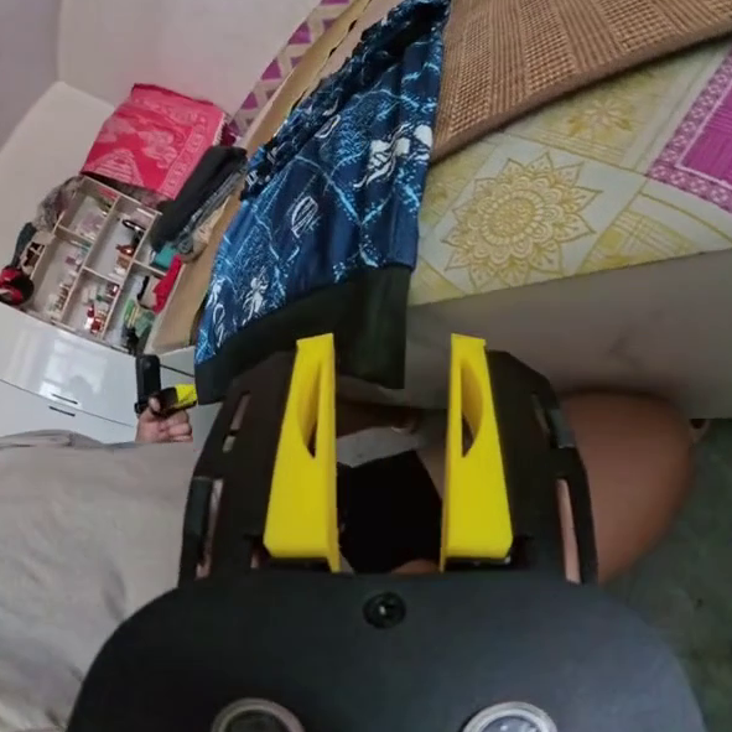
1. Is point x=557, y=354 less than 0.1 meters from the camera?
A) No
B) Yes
A)
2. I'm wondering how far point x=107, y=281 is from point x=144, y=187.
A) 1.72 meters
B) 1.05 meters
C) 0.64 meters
B)
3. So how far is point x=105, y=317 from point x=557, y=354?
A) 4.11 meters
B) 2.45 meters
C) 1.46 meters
A)
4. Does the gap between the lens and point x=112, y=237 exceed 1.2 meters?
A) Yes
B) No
A)
